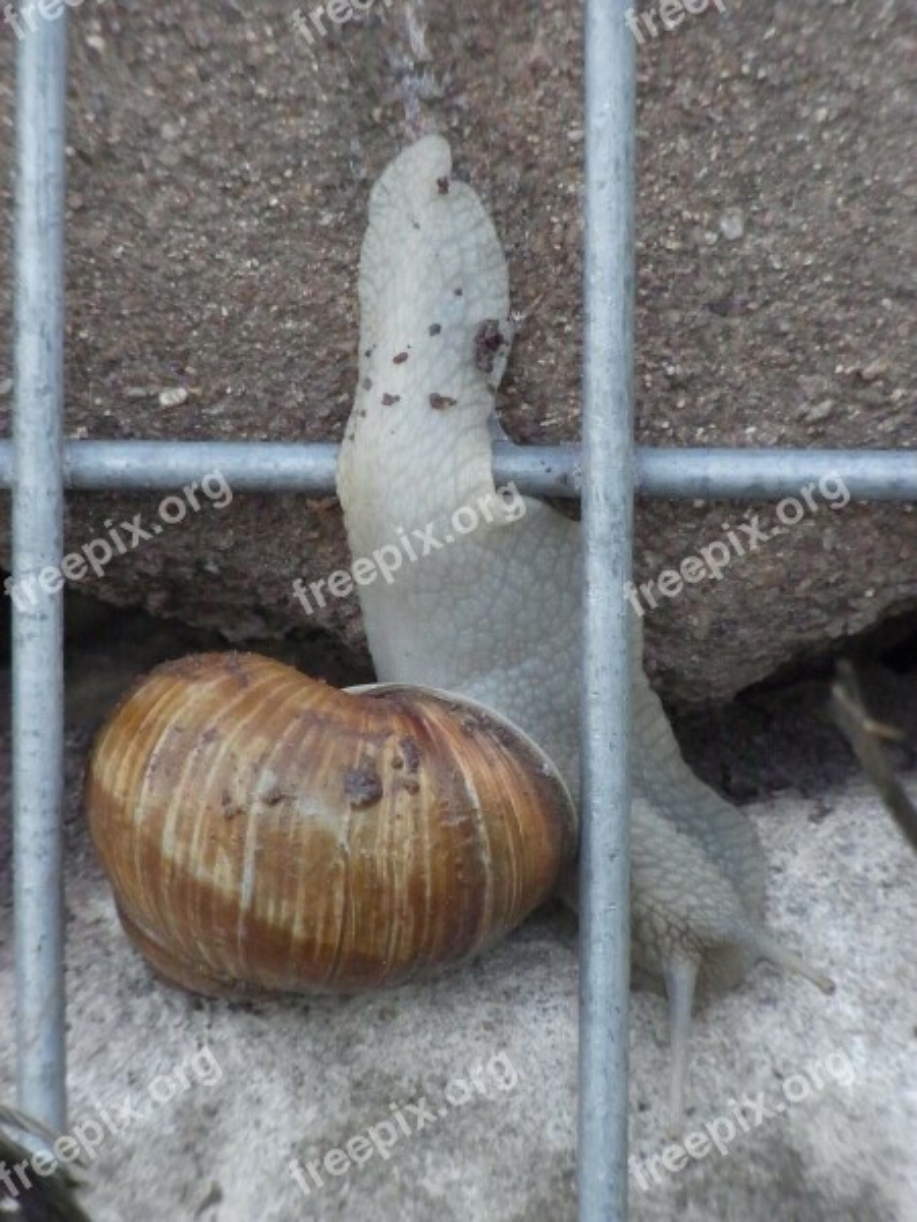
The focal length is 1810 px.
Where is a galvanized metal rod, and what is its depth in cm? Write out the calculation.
Position in the image: (29, 557)
Edges: (37, 27), (45, 1119)
Span in pixels = √((45 − 37)² + (1119 − 27)²) = 1092 px
True span ≈ 9.4 cm
Depth = focal length × true span ÷ span in pixels = 1810 × 9.4 ÷ 1092 = 15.6 cm
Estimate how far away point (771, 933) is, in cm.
17.0
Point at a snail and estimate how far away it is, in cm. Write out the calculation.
Position in the image: (461, 675)
Edges: (404, 976), (437, 137)
Span in pixels = √((437 − 404)² + (976 − 137)²) = 840 px
True span ≈ 7.5 cm
Depth = focal length × true span ÷ span in pixels = 1810 × 7.5 ÷ 840 = 16.2 cm
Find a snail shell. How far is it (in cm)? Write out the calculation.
Position in the image: (318, 825)
Edges: (86, 805), (571, 846)
Span in pixels = √((571 − 86)² + (846 − 805)²) = 487 px
True span ≈ 4.1 cm
Depth = focal length × true span ÷ span in pixels = 1810 × 4.1 ÷ 487 = 15.2 cm
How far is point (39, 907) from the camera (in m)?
0.155
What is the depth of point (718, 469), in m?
0.160
